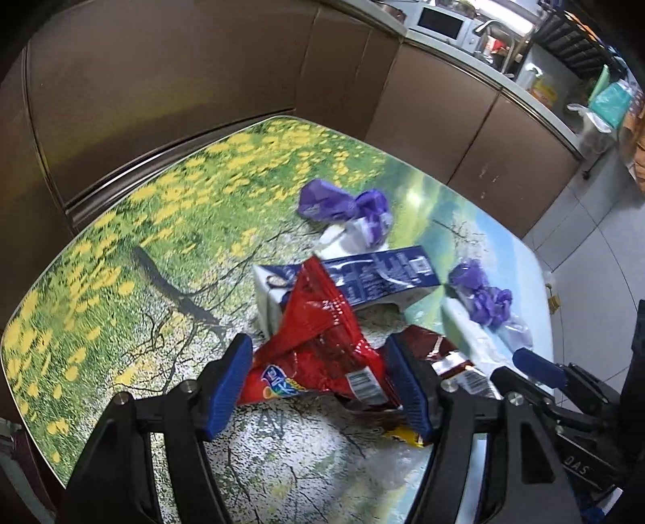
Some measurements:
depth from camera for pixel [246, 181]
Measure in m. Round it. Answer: It's about 0.27m away.
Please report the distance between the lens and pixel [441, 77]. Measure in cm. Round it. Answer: The depth is 68cm.
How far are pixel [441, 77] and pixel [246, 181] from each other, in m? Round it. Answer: I'd say 0.98m.
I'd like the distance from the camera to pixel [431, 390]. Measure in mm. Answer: Around 72mm.
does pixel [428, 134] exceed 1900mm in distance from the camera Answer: No.
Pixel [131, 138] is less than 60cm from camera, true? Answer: Yes.
